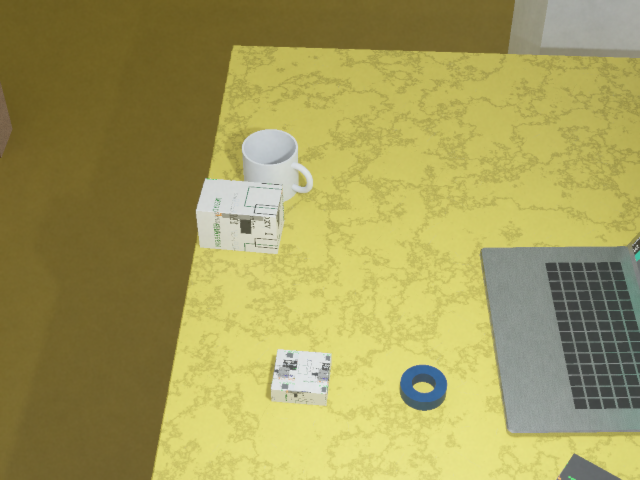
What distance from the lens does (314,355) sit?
152.5 centimetres

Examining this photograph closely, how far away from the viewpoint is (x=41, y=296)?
9.310 ft

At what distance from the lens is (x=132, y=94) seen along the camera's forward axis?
3.409 metres

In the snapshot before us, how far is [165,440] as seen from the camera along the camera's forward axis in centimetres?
146.2

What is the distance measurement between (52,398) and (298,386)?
128.5cm

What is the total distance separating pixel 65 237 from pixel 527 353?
1735mm

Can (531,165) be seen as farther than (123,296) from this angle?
No

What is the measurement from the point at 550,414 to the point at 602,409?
70mm

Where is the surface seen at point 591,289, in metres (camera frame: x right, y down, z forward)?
(0.391, 0.071, 1.627)

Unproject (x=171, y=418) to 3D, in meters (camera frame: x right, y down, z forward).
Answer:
(-0.196, 0.235, 1.487)

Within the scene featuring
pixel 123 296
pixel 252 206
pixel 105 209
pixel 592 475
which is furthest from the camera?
pixel 105 209

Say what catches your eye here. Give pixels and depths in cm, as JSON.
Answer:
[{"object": "mug", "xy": [270, 153], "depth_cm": 180.8}]

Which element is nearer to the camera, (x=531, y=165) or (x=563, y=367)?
(x=563, y=367)

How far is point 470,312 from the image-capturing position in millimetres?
1614

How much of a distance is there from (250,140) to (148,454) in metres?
1.009

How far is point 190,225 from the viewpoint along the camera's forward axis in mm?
3014

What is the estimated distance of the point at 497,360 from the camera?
1.539 meters

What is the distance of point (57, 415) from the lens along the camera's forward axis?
258.2cm
